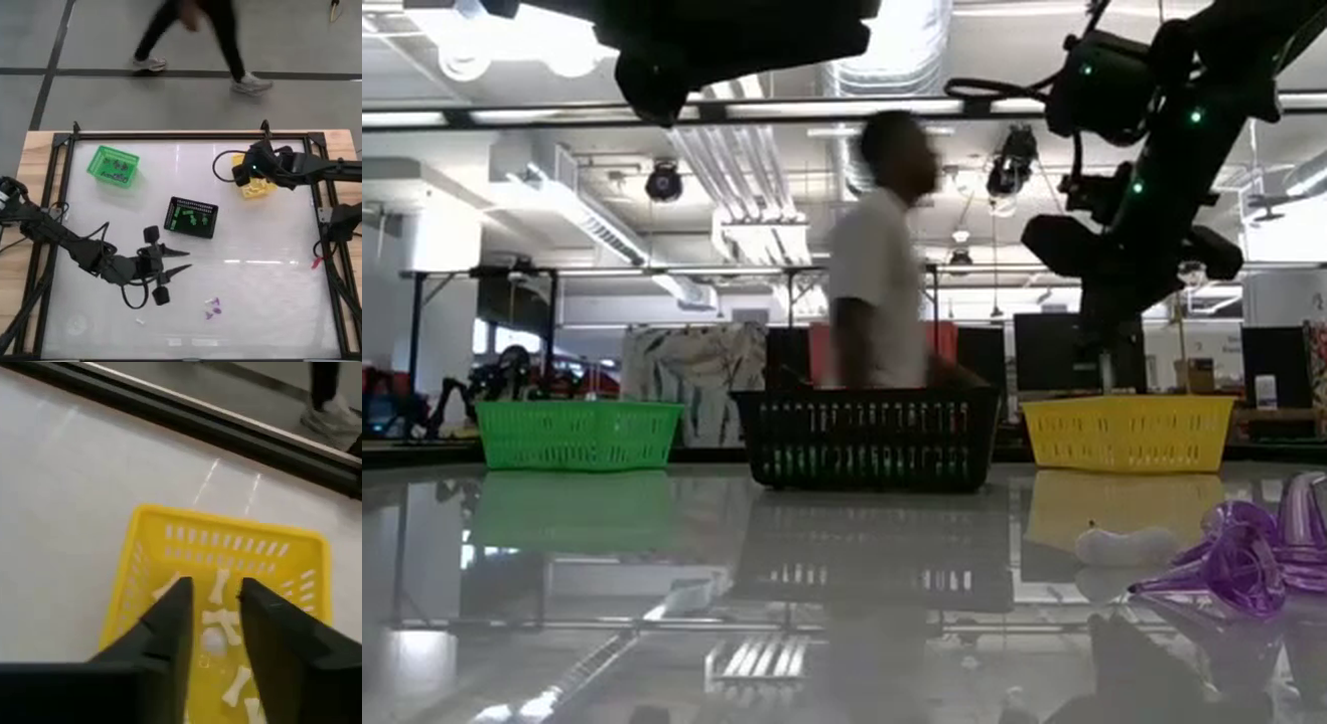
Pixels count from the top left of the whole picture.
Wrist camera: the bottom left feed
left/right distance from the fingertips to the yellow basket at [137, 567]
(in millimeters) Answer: Should be 43 millimeters to the left.
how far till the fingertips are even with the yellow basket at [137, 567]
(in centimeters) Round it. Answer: Roughly 8 centimeters ahead of the tips.
